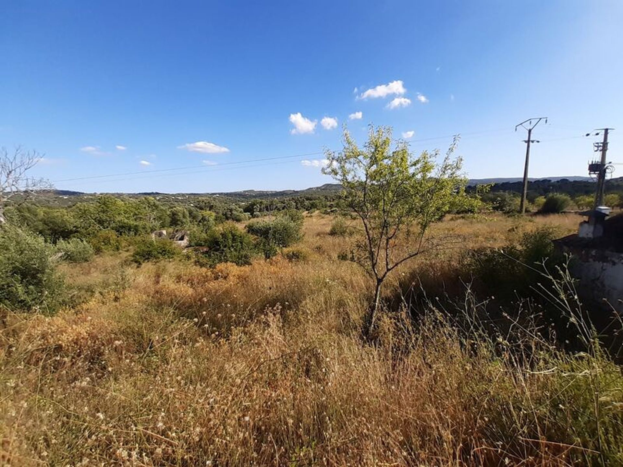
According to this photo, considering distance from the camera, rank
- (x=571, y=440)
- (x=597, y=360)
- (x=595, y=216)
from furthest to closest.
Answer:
1. (x=595, y=216)
2. (x=597, y=360)
3. (x=571, y=440)

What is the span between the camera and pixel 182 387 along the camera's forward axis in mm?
2283

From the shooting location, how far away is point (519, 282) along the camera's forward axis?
6.36m

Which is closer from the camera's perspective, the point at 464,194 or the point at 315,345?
the point at 315,345

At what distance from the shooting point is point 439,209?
4742 millimetres

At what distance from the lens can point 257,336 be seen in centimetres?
320

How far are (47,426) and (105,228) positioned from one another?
26.7 meters

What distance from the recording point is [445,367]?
8.43 ft

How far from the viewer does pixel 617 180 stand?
1806 inches

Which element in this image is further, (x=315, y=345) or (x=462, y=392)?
(x=315, y=345)

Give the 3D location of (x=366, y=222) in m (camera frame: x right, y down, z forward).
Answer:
(1.12, -0.21, 5.34)

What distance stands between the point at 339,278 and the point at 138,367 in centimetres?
506

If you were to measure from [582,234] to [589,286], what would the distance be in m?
1.42

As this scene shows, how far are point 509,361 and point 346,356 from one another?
2783mm

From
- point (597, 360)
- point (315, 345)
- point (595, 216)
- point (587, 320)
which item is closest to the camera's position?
point (597, 360)

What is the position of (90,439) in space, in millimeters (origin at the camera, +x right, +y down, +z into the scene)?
(-1453, 1354, 1727)

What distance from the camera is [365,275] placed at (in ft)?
23.8

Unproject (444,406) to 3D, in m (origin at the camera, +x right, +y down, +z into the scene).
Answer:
(1.05, 1.37, 2.08)

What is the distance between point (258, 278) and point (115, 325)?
3.80 meters

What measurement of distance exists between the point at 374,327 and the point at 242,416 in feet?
10.8

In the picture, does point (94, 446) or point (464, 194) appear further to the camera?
point (464, 194)

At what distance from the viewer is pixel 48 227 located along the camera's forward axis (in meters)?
20.8

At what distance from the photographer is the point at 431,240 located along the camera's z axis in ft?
17.3
